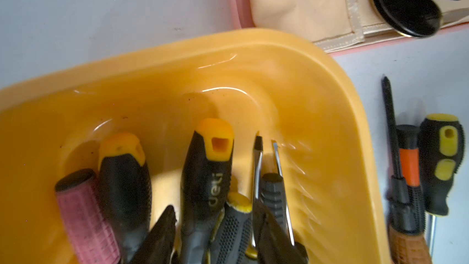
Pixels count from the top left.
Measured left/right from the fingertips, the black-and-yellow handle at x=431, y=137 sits 17.5 cm to the right.
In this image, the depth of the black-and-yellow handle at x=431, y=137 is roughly 14.9 cm.
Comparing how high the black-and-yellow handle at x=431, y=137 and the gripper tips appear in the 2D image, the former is higher.
